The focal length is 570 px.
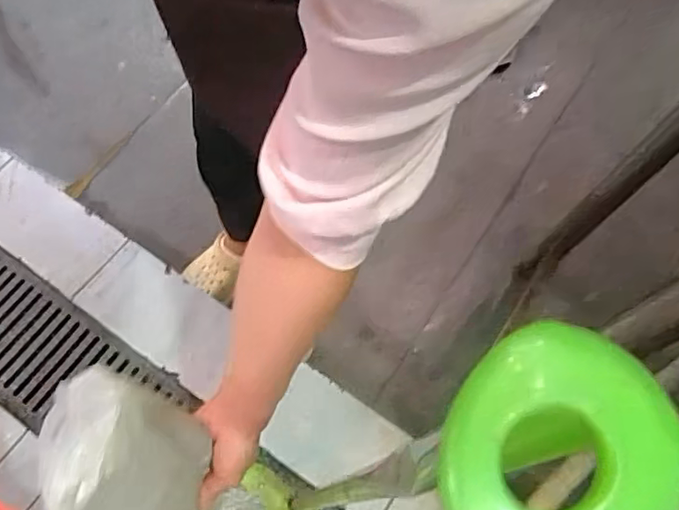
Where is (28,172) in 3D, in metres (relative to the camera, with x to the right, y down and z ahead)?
(-0.609, -0.163, 1.027)

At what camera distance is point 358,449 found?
869mm

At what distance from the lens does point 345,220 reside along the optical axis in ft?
1.138

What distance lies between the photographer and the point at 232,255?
1.125 metres

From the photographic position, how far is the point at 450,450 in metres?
0.085

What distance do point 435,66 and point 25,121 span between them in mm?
1423

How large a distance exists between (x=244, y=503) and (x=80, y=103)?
4.163ft

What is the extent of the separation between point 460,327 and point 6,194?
3.077ft

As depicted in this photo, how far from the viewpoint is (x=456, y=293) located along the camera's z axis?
1.287 metres

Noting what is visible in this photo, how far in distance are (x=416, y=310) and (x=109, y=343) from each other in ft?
2.196

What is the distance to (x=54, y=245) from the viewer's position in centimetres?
96.1

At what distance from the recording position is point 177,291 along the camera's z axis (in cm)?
95.4

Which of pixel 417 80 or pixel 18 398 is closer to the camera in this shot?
pixel 417 80

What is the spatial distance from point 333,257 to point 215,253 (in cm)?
77.3

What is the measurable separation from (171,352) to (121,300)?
0.126 meters

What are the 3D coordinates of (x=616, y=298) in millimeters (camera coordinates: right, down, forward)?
(513, 88, 1242)

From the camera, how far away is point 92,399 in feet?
1.403

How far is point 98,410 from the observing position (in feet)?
1.376

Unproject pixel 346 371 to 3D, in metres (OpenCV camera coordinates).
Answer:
(0.005, 0.252, 1.248)
